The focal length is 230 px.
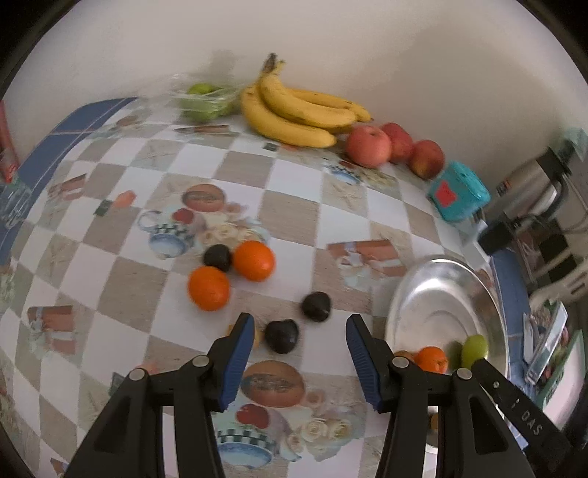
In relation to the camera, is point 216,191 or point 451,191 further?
point 451,191

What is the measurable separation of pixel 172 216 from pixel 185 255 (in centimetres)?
5.1

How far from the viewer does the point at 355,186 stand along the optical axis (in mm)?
296

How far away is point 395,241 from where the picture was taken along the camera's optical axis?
0.266 m

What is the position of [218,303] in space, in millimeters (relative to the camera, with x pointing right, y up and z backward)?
(-60, -34, -160)

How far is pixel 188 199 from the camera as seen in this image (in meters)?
0.223

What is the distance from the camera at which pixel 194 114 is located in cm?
28.2

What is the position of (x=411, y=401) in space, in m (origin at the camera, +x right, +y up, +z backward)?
(0.035, -0.044, -0.053)

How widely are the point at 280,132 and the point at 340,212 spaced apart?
0.494 ft

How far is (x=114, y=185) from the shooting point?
0.207 meters

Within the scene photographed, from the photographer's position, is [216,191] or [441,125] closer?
[216,191]

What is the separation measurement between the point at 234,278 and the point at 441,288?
24.7 cm

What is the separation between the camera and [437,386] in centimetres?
6.2

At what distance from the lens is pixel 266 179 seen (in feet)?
0.855

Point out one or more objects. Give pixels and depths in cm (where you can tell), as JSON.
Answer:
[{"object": "checkered tablecloth", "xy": [121, 291], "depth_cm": 16.0}, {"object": "cream wall", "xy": [404, 55]}]

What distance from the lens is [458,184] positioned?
0.915 ft

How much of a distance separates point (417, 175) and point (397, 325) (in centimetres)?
31.0

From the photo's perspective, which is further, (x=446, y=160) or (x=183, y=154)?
(x=446, y=160)
